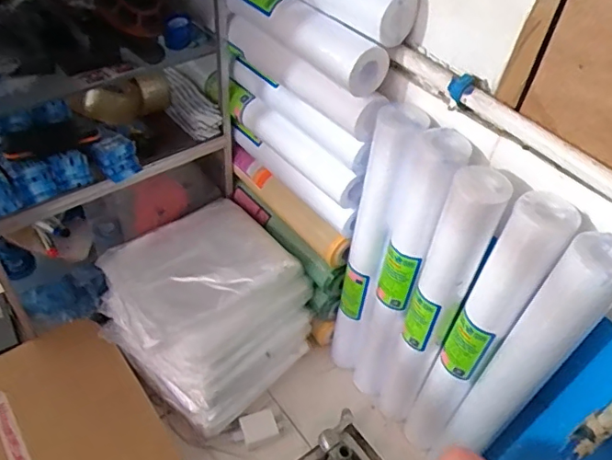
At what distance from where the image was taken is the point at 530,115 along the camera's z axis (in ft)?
1.744

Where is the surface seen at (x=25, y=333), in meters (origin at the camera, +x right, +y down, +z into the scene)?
(-0.502, 0.185, 0.938)

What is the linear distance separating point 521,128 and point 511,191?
6.5 cm

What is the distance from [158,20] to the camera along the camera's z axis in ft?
2.534

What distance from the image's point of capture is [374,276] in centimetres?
76.3

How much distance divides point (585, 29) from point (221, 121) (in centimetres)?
56.5

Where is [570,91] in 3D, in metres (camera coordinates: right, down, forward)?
(0.246, -0.129, 0.488)

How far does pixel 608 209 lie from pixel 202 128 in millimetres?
608

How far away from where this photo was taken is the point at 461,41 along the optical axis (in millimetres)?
576

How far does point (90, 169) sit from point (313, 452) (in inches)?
21.72

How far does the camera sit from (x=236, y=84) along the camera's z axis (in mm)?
839

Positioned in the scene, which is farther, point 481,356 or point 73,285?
point 73,285

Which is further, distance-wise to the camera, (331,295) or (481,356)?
(331,295)

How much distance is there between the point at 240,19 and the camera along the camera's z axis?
0.758 m

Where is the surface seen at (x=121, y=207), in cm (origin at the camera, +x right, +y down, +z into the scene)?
(-35.7, -4.4, 101.7)

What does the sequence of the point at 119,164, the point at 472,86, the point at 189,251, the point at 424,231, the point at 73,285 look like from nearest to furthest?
the point at 472,86 < the point at 424,231 < the point at 119,164 < the point at 189,251 < the point at 73,285

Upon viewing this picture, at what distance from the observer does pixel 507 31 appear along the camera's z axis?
20.46 inches

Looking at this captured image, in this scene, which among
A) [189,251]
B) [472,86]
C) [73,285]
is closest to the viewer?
[472,86]

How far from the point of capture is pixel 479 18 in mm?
550

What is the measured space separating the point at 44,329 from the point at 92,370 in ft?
0.527

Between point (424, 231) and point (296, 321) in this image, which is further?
point (296, 321)

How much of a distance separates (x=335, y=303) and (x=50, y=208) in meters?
0.465

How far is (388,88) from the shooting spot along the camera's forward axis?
651 millimetres
